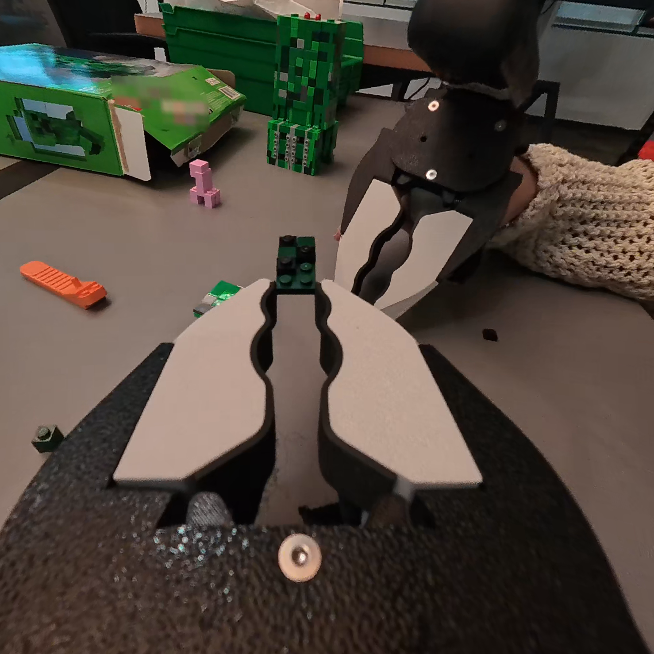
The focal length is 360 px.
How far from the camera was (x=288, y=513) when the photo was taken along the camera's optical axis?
15.8 cm

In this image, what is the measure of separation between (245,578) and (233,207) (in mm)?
343

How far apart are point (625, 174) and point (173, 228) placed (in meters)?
0.369

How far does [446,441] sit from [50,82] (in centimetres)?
46.1

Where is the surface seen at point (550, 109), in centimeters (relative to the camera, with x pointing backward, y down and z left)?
(-256.8, -152.6, -154.0)

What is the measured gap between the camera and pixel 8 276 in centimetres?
23.1

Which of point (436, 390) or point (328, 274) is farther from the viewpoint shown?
point (328, 274)

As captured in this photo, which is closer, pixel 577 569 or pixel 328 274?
pixel 577 569

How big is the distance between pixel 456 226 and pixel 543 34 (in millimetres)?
4081

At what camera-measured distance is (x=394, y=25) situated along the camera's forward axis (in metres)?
1.197

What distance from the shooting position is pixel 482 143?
0.207 m

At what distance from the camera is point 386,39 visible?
2.724ft

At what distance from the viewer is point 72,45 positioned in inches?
36.24

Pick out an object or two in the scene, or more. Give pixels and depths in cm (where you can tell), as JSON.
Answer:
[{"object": "open green box", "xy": [55, 105], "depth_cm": 31.2}, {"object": "grey table", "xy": [147, 344]}]

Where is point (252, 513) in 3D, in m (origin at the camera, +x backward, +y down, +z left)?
(-0.154, 0.079, 0.033)

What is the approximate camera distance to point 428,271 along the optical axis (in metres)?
0.219

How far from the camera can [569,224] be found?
0.961 ft
